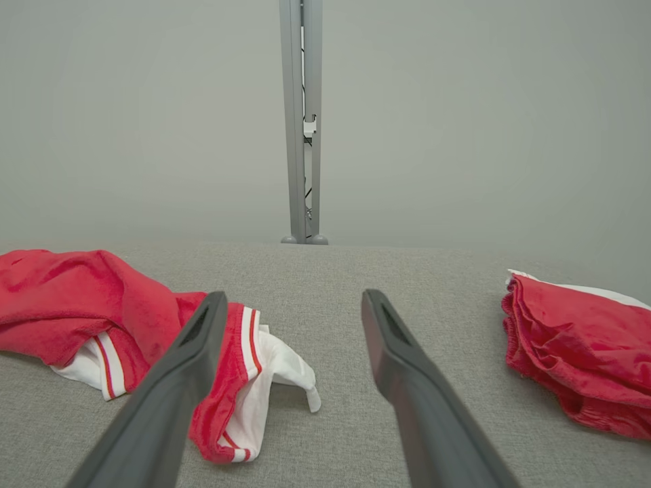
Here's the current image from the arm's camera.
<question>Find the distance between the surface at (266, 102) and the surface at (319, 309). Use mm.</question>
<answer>488 mm or so.</answer>
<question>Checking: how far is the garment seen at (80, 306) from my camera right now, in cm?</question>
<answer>It's roughly 25.7 cm from the lens.</answer>
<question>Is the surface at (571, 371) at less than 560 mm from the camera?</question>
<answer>yes</answer>
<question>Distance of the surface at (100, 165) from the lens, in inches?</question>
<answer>Approximately 28.6 in.</answer>
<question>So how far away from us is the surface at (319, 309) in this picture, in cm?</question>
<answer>33.8 cm from the camera.</answer>
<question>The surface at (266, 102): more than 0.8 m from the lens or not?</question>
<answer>no</answer>
